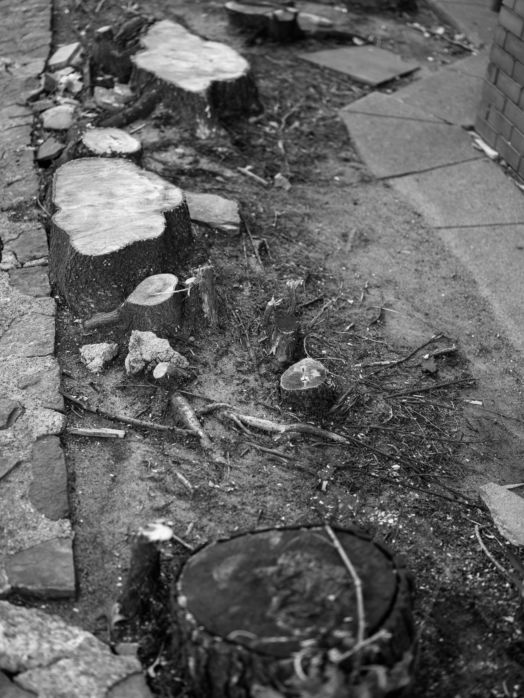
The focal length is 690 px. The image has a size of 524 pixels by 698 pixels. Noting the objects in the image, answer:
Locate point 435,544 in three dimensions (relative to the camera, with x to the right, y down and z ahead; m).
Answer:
(0.65, 0.73, 2.58)

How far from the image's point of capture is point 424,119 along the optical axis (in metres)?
5.72

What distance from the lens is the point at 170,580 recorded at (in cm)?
235

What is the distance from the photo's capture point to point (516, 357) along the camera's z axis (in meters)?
3.60

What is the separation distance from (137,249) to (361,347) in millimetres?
1228

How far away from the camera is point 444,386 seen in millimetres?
3352

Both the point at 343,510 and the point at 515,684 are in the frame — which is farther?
the point at 343,510

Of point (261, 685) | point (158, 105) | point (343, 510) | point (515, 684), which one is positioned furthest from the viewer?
point (158, 105)

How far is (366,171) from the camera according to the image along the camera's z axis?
5.14 meters

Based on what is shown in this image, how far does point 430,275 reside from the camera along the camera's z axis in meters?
4.18

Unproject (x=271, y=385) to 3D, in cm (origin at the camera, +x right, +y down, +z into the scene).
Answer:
(5, 17, 321)

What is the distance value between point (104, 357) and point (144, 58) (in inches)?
124

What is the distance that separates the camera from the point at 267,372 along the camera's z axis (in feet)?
10.8

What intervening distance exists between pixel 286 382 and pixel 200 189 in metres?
1.98

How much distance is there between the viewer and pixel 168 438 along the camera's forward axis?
116 inches

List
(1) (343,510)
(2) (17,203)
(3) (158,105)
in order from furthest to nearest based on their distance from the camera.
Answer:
1. (3) (158,105)
2. (2) (17,203)
3. (1) (343,510)

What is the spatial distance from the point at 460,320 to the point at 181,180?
2036 mm

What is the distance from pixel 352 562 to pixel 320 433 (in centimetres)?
105

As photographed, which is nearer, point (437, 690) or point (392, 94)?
point (437, 690)

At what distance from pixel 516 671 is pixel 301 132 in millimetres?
4393

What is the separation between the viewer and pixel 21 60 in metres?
6.25

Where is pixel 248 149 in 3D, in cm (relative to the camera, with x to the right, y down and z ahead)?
(-10, -149, 514)

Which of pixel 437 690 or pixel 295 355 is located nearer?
pixel 437 690
